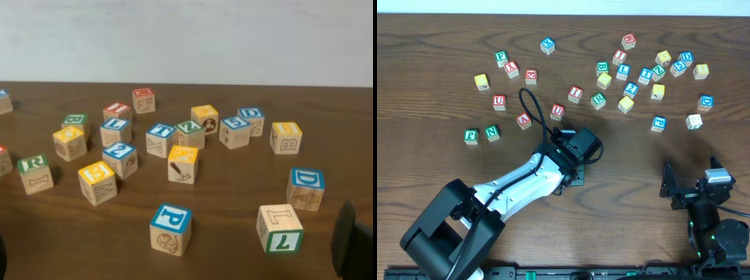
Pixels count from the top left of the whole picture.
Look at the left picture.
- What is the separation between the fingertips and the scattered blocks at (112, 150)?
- 29.5 centimeters
